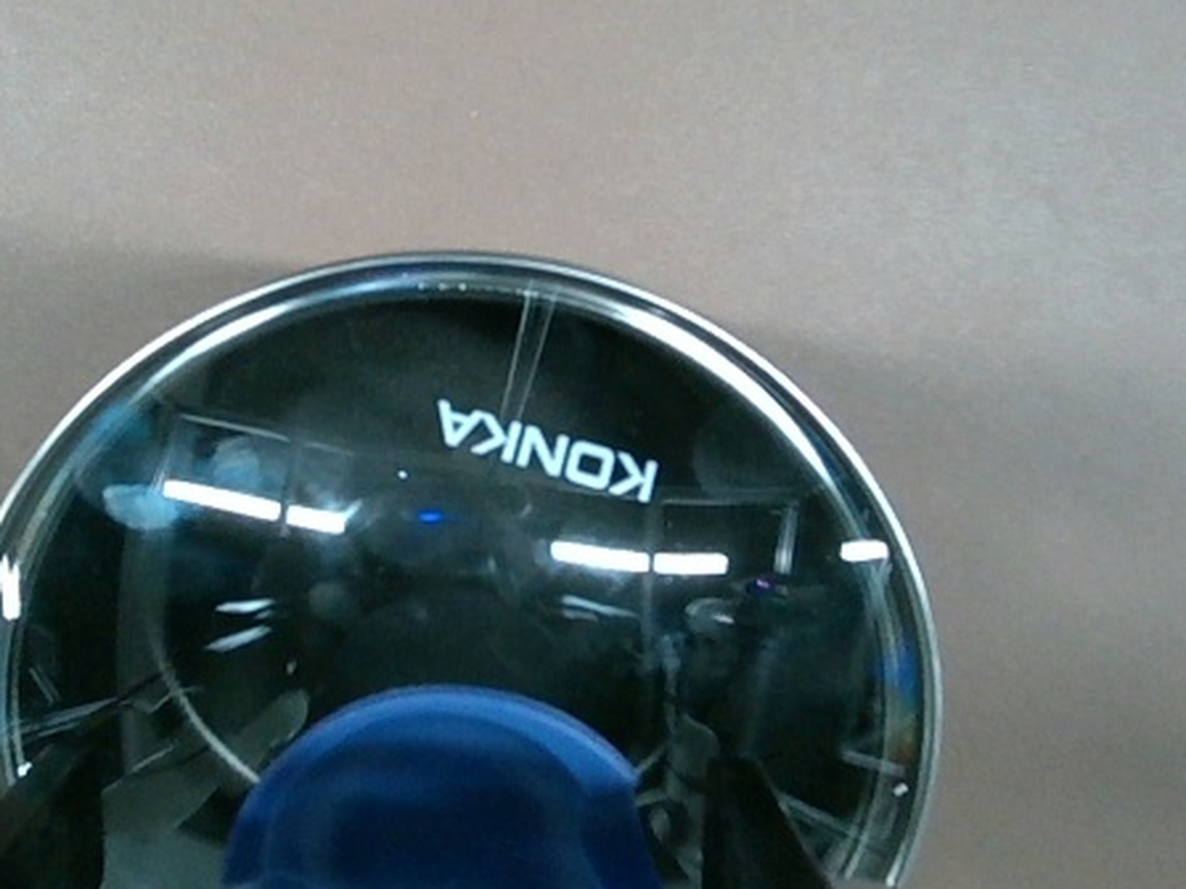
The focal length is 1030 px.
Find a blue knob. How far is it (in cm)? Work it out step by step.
Position in the image: (454, 866)
Endpoints: (226, 867), (655, 867)
Apparent span = 655 − 226 = 429 px
Actual span ≈ 5.7 cm
Distance from the camera = focal length × actual span ÷ apparent span = 1030 × 5.7 ÷ 429 = 13.7 cm
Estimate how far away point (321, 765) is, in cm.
13.1
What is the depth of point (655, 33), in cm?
24.0
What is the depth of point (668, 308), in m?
0.17
